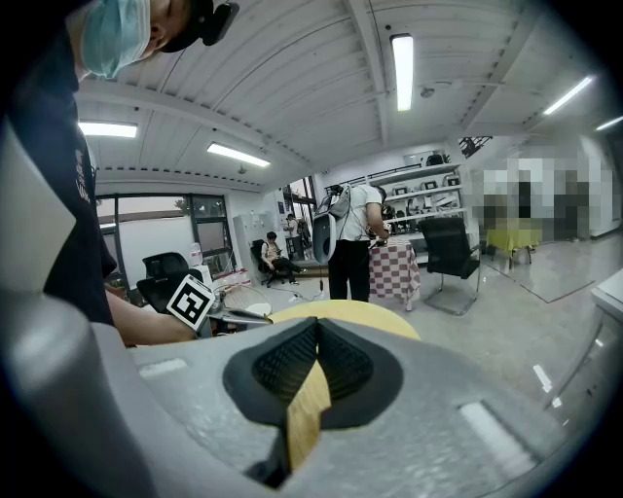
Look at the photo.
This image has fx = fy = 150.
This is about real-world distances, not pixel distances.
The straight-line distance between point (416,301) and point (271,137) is 12.1 ft.
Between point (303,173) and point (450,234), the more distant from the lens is point (303,173).
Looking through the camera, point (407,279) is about 4.7 ft away.
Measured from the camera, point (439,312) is 4.2 ft away.
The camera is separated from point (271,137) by 8.1 ft.
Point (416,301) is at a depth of 5.4 ft.
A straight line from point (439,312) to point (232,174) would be 16.7 ft long.
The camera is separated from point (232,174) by 11.6 ft.
